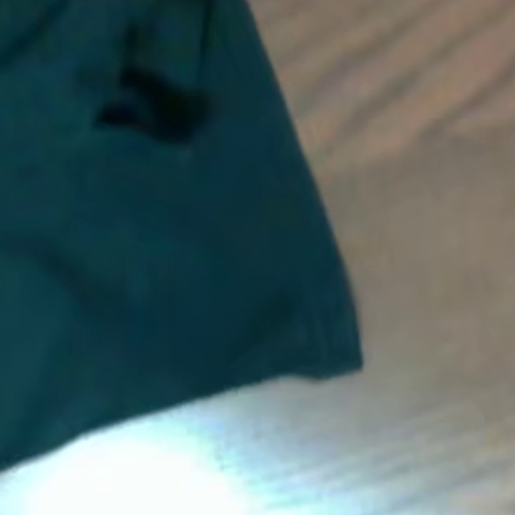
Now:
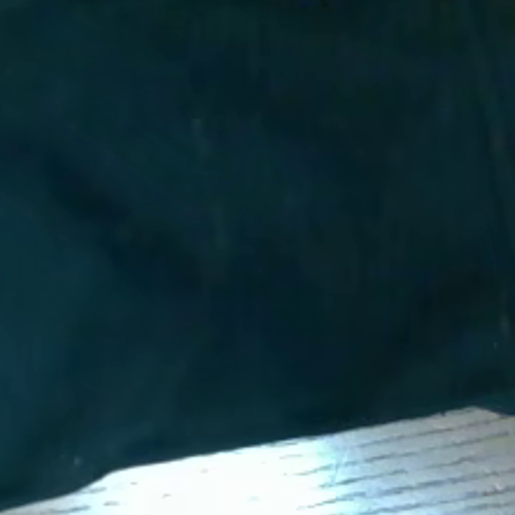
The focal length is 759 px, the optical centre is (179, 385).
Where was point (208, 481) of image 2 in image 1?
[140, 440]
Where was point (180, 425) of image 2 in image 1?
[122, 403]
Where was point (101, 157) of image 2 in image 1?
[71, 242]
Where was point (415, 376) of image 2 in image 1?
[258, 362]
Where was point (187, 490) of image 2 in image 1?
[127, 447]
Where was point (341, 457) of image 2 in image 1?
[220, 417]
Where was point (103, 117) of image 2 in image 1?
[72, 220]
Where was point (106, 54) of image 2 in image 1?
[74, 186]
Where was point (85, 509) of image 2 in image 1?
[61, 467]
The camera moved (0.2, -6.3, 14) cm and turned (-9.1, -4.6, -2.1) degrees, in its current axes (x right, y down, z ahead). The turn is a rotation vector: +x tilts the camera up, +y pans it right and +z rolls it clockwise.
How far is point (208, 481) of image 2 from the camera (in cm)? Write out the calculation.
In image 1: (140, 440)
Lens distortion: small
Without the rotation = (140, 440) rotated by (9.1, 4.6, 2.1) degrees = (201, 319)
Parallax in y = 319 - 481 = -162 px
Pixels from centre = 319 - 385 = -66 px
Depth = (focal length * move down - pixels from centre * move ahead) / parallax = (759 * (-6.3) - (-66) * 14) / (-162) = (-4781.7 - (-924)) / (-162) = -3857.7 / (-162) = 23.8 cm
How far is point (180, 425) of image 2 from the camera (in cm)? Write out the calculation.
In image 1: (122, 403)
Lens distortion: small
Without the rotation = (122, 403) rotated by (9.1, 4.6, 2.1) degrees = (185, 281)
Parallax in y = 281 - 425 = -144 px
Pixels from centre = 281 - 385 = -104 px
Depth = (focal length * move down - pixels from centre * move ahead) / parallax = (759 * (-6.3) - (-104) * 14) / (-144) = (-4781.7 - (-1456)) / (-144) = -3325.7 / (-144) = 23.1 cm
